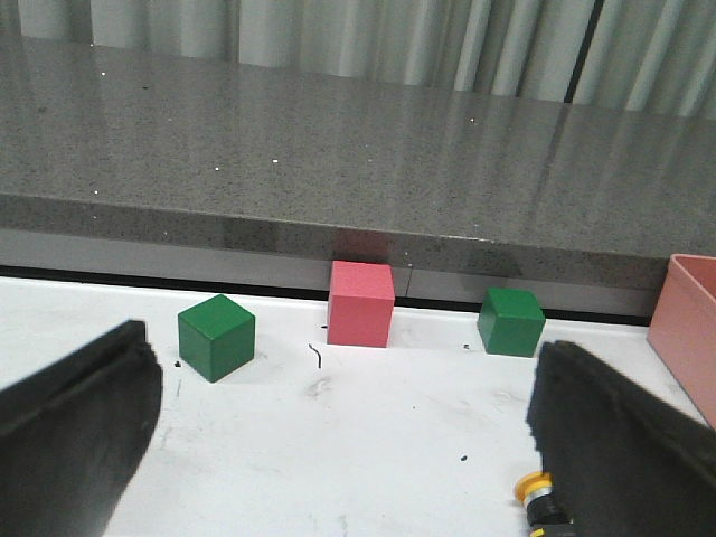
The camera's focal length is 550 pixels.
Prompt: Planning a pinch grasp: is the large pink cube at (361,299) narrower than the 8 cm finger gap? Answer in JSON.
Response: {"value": true}

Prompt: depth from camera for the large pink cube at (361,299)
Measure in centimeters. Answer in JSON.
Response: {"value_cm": 51}

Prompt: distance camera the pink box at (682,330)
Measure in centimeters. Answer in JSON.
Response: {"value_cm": 55}

